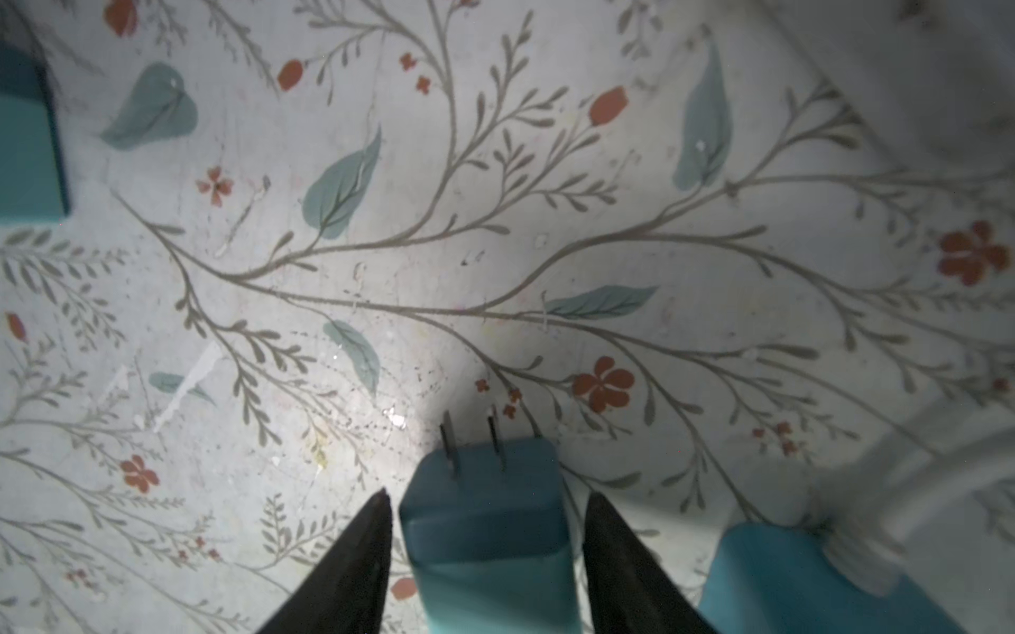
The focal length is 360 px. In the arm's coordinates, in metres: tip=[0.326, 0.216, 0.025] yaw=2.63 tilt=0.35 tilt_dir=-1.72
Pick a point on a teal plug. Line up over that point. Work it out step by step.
Teal plug: pixel (489, 527)
Going straight down, the gripper lands at: (484, 511)
Error right in the image: about 0.003 m
Error up in the image: about 0.005 m (measured in the arm's xy plane; from this camera angle, the point appears below the landing spot)
Image right, in the arm's axes = (cos(yaw), sin(yaw)) = (cos(2.63), sin(2.63)) = (-0.872, 0.490)
Image up, in the arm's axes = (-sin(yaw), cos(yaw)) = (-0.490, -0.872)
Move = error right * image right + error up * image up = 0.003 * (-0.872, 0.490) + 0.005 * (-0.490, -0.872) = (-0.005, -0.003) m
Goal = tip + move = (0.326, 0.216) + (-0.005, -0.003) = (0.321, 0.213) m
Distance to move = sqrt((-0.005)^2 + (-0.003)^2) = 0.006 m
Lined up already (within 0.02 m)? 0.006 < 0.02, so yes
